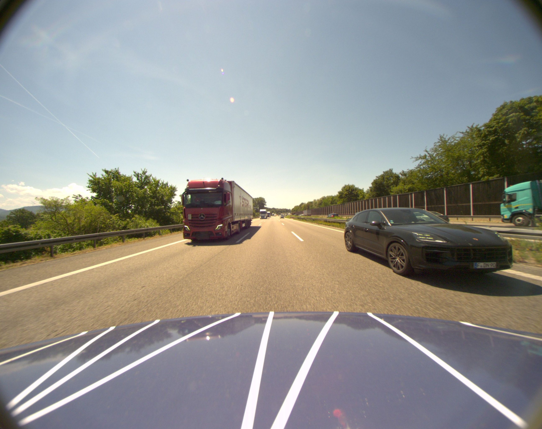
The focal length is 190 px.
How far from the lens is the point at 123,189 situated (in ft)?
67.3

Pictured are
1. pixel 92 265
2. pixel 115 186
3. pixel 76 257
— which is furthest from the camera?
pixel 115 186

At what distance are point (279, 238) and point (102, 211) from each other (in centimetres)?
1461

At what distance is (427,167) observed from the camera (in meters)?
34.7

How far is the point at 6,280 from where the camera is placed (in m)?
5.60

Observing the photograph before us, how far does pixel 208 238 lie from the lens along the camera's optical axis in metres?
11.0

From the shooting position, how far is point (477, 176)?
105ft

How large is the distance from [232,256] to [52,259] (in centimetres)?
811

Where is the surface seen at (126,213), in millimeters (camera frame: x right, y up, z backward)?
(-16350, 317, -21384)

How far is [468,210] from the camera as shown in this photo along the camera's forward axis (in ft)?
91.1

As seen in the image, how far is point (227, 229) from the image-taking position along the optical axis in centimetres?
1169

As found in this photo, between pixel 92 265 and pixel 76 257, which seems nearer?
pixel 92 265

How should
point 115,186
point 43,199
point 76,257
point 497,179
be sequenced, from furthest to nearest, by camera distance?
1. point 497,179
2. point 115,186
3. point 43,199
4. point 76,257

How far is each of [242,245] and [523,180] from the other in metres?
32.4

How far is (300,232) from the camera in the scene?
1690 cm

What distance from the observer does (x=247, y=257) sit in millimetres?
7588

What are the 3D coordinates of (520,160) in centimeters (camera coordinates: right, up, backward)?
(2866, 644, -2194)

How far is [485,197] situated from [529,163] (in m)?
5.47

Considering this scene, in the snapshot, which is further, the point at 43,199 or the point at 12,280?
the point at 43,199

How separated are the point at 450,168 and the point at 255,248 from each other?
3795 cm

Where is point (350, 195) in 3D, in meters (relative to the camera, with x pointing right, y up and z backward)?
(29.49, 7.92, -71.41)

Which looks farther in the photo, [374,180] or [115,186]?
[374,180]

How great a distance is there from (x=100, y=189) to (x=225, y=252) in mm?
20749
